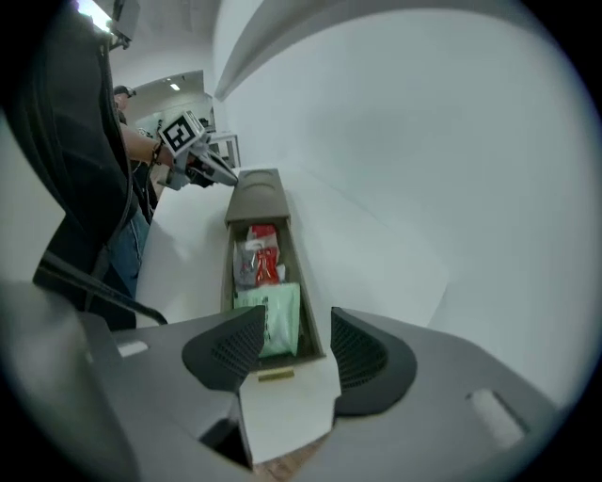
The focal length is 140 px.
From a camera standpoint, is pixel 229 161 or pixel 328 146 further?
pixel 229 161

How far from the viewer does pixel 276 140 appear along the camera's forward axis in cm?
76.4

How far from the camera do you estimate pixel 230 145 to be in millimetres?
1785

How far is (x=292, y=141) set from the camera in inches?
24.68

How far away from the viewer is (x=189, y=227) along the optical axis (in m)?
0.303

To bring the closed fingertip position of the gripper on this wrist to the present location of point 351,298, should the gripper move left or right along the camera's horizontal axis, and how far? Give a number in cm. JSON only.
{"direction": "right", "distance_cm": 9.4}

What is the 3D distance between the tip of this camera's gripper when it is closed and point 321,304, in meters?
0.125

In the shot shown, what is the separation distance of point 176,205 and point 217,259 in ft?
0.972

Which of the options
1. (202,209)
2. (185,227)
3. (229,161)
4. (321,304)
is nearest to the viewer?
(321,304)

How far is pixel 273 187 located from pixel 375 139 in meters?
0.298

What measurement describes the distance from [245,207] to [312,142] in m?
0.444

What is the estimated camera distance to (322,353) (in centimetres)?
12.7

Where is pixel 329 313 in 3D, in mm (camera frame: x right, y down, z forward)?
(47, 116, 203)

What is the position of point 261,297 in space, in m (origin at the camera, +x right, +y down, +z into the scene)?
(-0.053, 0.083, 0.188)

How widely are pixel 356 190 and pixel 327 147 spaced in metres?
0.197

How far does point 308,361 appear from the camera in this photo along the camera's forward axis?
12.2 cm

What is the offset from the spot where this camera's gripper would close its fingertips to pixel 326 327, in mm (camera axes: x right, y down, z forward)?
(48, 79, 82)

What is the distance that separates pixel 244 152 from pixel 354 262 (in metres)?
1.872

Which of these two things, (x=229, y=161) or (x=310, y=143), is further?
(x=229, y=161)

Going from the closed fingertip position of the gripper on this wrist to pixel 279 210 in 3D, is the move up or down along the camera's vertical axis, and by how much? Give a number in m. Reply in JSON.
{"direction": "up", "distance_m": 0.104}

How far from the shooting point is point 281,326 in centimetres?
16.2

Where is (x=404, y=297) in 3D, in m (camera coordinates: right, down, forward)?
(0.201, 0.112, 0.223)

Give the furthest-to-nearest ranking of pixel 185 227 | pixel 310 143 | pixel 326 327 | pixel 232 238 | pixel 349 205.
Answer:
pixel 310 143 → pixel 349 205 → pixel 185 227 → pixel 232 238 → pixel 326 327

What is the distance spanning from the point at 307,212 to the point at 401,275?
272 mm

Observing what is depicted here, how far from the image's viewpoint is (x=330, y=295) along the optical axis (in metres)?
0.224

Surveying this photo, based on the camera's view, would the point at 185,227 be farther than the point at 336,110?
No

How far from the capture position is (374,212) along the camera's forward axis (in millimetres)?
387
